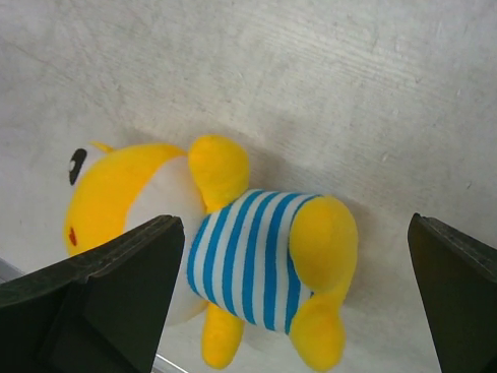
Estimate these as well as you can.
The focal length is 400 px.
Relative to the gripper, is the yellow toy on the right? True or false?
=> False.
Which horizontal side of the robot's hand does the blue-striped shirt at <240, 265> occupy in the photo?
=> Left.
